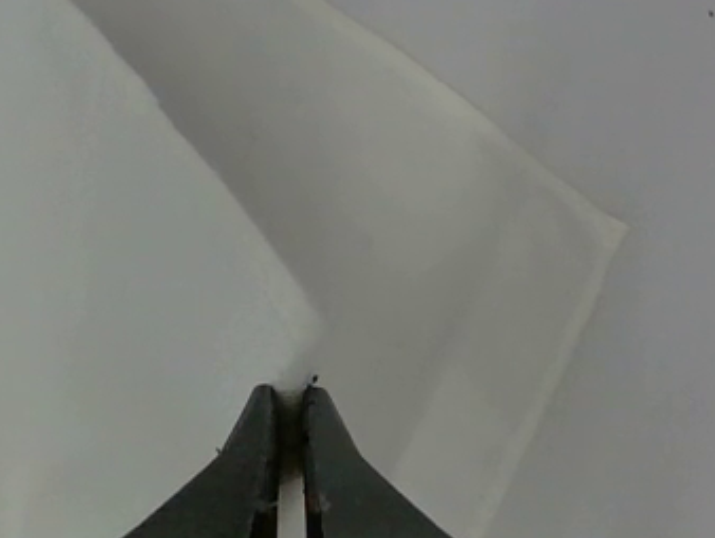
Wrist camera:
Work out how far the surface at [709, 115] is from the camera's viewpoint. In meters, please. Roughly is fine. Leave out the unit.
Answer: 0.41
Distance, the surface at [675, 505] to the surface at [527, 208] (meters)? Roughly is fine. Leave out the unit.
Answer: 0.16
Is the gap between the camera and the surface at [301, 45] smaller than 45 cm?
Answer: Yes.
